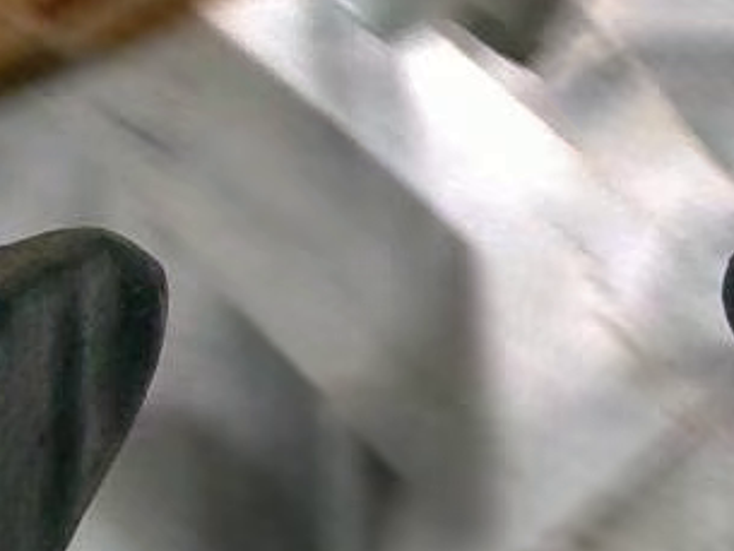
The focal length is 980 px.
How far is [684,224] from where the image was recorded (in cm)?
82.9

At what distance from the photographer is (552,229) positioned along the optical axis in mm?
807

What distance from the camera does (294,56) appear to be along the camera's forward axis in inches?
32.47

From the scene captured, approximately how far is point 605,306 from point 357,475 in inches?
9.61

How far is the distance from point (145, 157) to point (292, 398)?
0.231 meters

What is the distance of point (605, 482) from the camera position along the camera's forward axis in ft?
2.453

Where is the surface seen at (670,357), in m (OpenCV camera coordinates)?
(0.243, 0.065, 0.790)

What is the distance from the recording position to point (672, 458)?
763 millimetres

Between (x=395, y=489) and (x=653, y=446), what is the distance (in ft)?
0.674

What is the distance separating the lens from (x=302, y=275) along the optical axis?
2.507ft

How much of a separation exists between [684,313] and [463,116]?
245 millimetres

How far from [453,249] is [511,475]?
181mm

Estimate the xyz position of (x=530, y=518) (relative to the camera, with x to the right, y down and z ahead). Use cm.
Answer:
(12.0, 17.7, 72.9)

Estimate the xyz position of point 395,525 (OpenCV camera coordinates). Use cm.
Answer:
(2.1, 17.9, 71.5)

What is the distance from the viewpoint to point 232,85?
81.3 centimetres

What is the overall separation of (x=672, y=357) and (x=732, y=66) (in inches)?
11.37

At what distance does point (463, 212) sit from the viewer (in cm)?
79.9

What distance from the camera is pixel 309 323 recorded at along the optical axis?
75.1 cm
